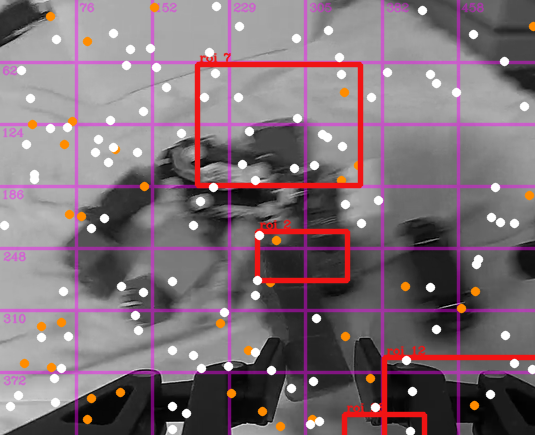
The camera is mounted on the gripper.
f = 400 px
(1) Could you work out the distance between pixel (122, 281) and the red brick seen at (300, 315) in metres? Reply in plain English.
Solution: roughly 0.119 m
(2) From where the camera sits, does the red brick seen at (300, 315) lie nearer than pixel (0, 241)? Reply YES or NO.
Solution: YES
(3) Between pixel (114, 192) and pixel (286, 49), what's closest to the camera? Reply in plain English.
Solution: Pixel (114, 192) is nearer.
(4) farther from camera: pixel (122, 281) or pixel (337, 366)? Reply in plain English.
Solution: Pixel (122, 281).
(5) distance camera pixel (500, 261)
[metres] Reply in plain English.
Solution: It's roughly 0.204 m from the lens.
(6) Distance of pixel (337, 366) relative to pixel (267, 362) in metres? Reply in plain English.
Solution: About 0.051 m.
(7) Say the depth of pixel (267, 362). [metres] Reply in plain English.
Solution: Close to 0.112 m.
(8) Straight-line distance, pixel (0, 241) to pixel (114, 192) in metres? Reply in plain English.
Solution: I'd say 0.109 m.
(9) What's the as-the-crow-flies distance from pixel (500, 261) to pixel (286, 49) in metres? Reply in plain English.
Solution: Approximately 0.300 m.
